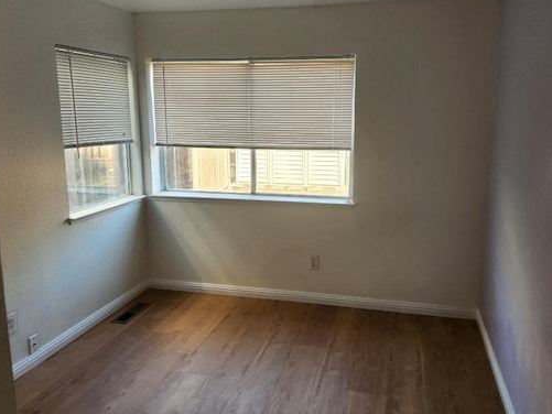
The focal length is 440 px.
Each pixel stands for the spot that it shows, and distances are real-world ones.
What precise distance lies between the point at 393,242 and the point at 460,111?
42.9 inches

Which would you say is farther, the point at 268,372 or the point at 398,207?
the point at 398,207

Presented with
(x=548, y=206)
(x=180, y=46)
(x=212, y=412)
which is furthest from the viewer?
(x=180, y=46)

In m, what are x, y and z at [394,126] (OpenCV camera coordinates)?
(0.88, -0.60, 3.19)

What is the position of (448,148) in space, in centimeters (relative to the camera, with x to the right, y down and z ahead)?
(126, -43, 313)

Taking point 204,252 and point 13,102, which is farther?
point 204,252

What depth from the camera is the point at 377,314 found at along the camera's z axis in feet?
11.5

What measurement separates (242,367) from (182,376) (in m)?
0.37

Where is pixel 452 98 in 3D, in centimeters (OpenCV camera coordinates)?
(125, -77, 305)

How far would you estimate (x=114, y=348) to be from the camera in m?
3.05

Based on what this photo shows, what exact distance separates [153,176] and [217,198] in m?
0.62

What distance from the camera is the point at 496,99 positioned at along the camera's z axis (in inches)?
113

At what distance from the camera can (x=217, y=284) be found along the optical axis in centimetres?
390

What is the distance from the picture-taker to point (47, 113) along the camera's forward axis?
9.07 feet

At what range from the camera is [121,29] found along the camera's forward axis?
3.41m

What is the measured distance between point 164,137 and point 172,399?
2.11 meters

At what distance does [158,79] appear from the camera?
3669 mm

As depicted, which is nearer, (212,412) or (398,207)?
(212,412)

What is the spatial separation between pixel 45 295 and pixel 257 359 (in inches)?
55.9

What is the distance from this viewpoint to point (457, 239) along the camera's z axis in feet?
10.7

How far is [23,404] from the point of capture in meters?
2.48

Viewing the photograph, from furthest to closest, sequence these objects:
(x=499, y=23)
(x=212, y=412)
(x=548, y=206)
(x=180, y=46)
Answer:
(x=180, y=46), (x=499, y=23), (x=212, y=412), (x=548, y=206)

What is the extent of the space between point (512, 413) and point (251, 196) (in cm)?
233
